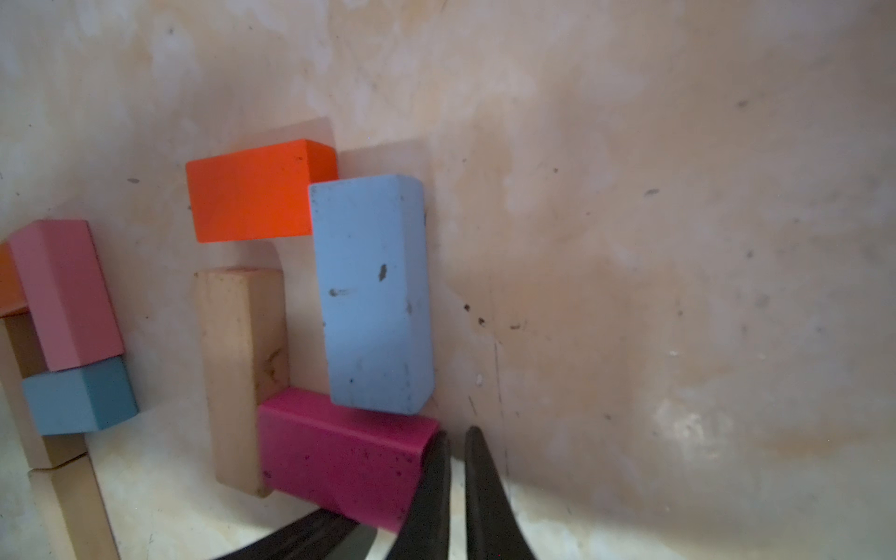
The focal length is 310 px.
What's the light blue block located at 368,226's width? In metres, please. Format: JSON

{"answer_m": 0.031}

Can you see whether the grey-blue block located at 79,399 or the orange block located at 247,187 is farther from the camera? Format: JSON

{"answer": "grey-blue block"}

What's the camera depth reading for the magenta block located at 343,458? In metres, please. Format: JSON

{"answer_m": 0.095}

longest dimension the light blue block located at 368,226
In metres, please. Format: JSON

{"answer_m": 0.060}

